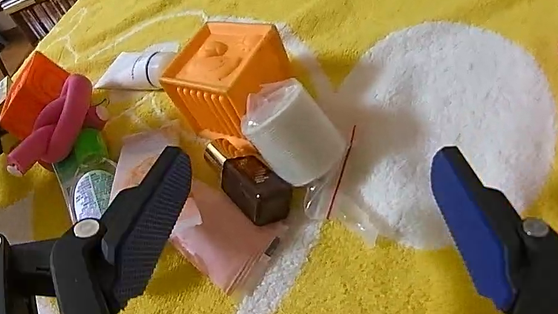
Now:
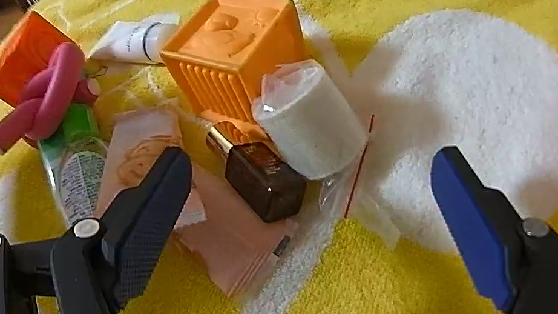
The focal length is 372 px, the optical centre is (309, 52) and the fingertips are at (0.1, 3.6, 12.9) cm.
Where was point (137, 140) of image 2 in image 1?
[142, 158]
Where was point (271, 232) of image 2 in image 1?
[262, 235]
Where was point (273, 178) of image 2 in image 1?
[262, 186]
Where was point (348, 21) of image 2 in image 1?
[333, 40]
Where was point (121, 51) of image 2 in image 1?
[126, 79]
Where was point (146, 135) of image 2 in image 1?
[151, 154]
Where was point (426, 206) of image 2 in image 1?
[403, 206]
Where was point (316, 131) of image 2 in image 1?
[296, 142]
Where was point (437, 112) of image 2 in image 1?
[414, 120]
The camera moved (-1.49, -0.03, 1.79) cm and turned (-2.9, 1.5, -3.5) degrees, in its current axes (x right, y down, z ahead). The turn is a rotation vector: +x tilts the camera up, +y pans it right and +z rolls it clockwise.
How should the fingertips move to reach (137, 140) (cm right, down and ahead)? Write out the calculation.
Same point in image 1: (142, 158)
Lens distortion: too large to triangulate
Depth ≈ 17.1 cm
Right of the camera ≈ -8.8 cm
Down from the camera ≈ 4.5 cm
From the fingertips = (right, down, depth) - fingertips = (-8.8, 4.5, 17.1) - (0.1, 3.6, 12.9) = (-8.9, 0.9, 4.2) cm
If I closed now, would that point be between the fingertips? no
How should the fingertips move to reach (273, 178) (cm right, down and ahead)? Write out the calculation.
Same point in image 1: (262, 186)
Lens distortion: small
With the camera's turn undone = (262, 186) rotated by (2.9, -1.5, 3.5) degrees = (245, 162)
Disparity in x = 245 - 273 = -28 px
Pixels from centre = 245 - 309 = -64 px
Depth = (focal length × move right - pixels from centre × move ahead) / disparity = (372 × (-1.49) - (-64) × 1.79) / (-28) = (-554.28 - (-114.56)) / (-28) = -439.72 / (-28) = 15.7 cm
Right of the camera ≈ -1.6 cm
Down from the camera ≈ 5.6 cm
From the fingertips = (right, down, depth) - fingertips = (-1.6, 5.6, 15.7) - (0.1, 3.6, 12.9) = (-1.7, 2.0, 2.8) cm
If I closed now, would that point be between the fingertips? no
